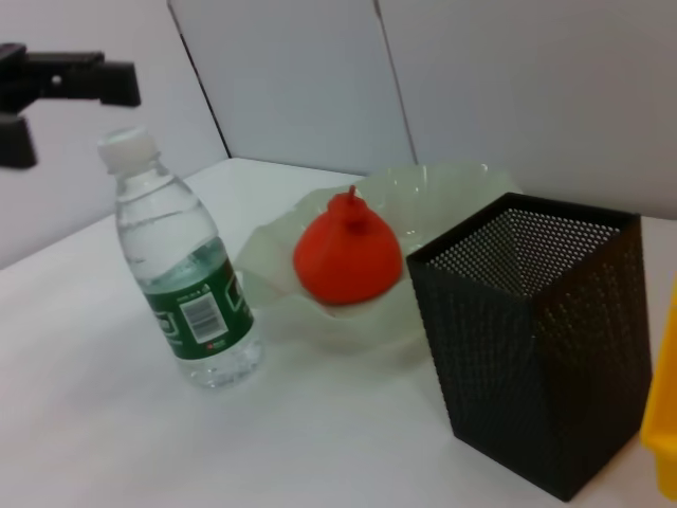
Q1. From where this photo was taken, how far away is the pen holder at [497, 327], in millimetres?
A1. 259 mm from the camera.

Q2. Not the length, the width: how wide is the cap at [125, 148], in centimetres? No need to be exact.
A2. I'd put it at 3 cm.

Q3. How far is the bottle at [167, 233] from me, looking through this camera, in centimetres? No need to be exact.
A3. Estimated at 40 cm.

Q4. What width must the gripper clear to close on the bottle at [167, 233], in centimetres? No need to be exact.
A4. My estimate is 6 cm.

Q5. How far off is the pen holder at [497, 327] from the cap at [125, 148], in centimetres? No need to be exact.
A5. Just about 24 cm.

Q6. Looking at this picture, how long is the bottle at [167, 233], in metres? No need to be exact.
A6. Maybe 0.18 m.

